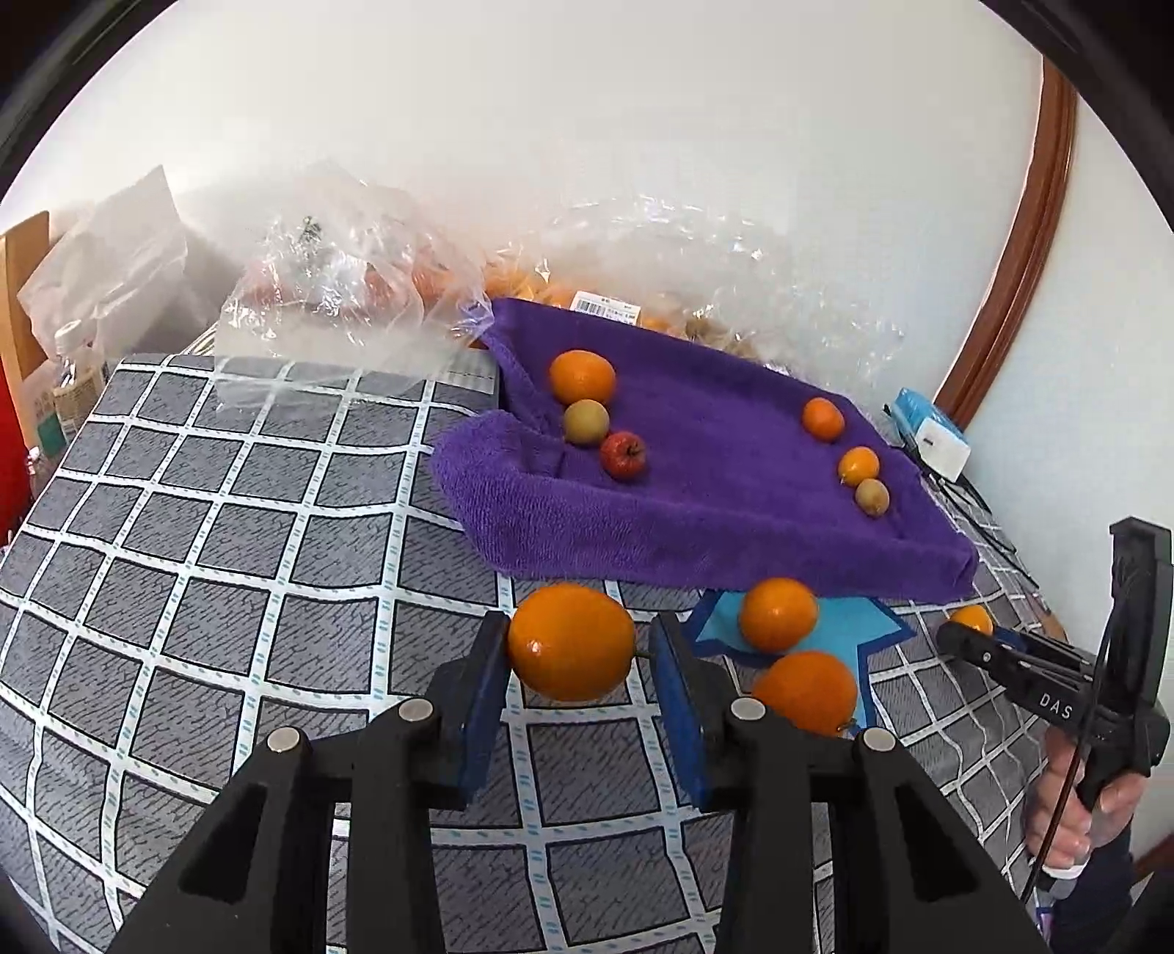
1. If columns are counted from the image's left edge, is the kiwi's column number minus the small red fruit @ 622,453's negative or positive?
Positive.
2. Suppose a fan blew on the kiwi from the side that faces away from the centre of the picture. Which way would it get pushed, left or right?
Left.
